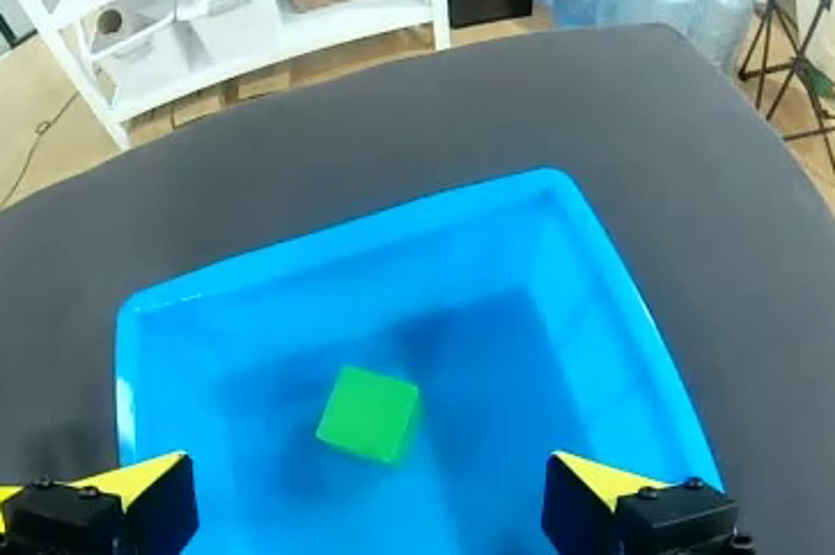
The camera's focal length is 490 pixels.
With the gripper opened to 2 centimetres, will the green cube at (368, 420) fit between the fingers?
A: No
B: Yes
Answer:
A
